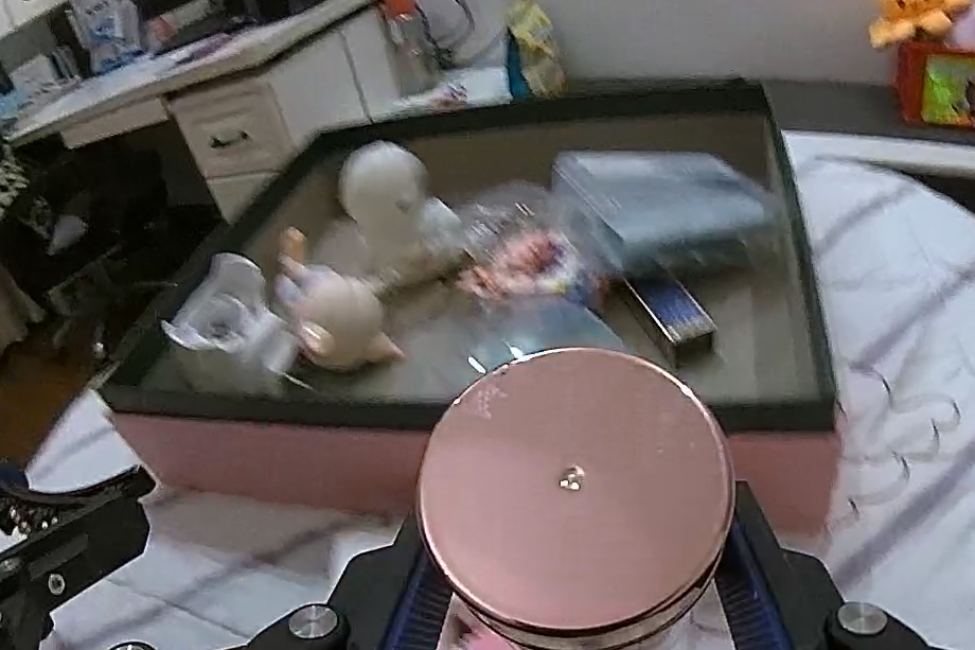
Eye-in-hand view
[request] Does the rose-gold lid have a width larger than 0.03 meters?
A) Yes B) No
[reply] A)
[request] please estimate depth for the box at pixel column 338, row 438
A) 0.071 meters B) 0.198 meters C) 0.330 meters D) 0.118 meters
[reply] B)
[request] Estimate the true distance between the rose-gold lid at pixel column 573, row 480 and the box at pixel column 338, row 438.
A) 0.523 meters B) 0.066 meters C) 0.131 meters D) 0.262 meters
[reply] C)
